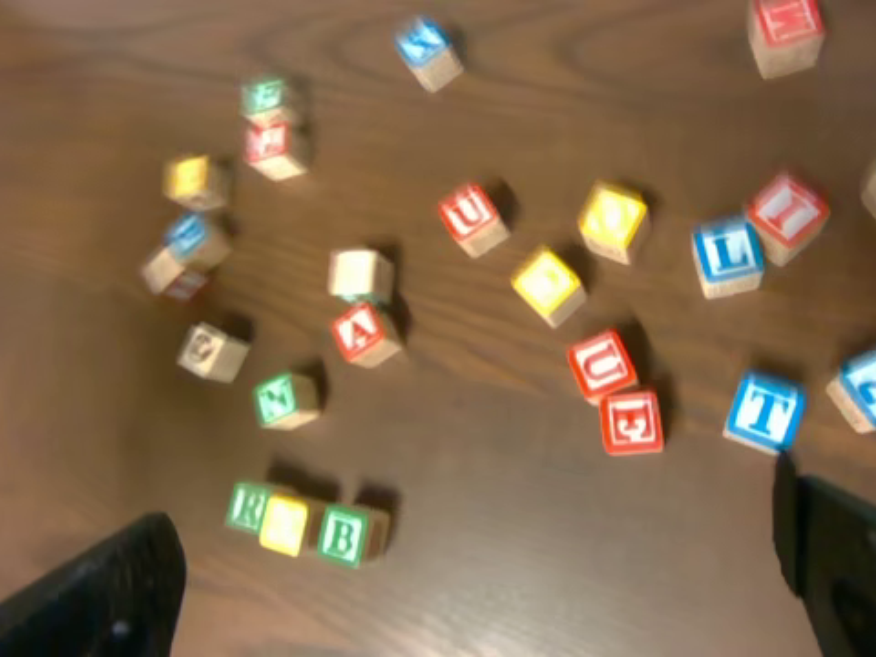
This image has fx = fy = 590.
After rotating the image 180 degrees, does the ball block at column 729, row 252 appear to the left of the blue-edged cube at column 420, row 39? Yes
If a plate must go to the right of both the blue-edged cube at column 420, row 39 and the ball block at column 729, row 252 in the image, which one must it go beside, the ball block at column 729, row 252 or the blue-edged cube at column 420, row 39? The ball block
If fog creeps into the image from the top edge, which of the blue-edged cube at column 420, row 39 or the ball block at column 729, row 252 is swallowed first? The blue-edged cube
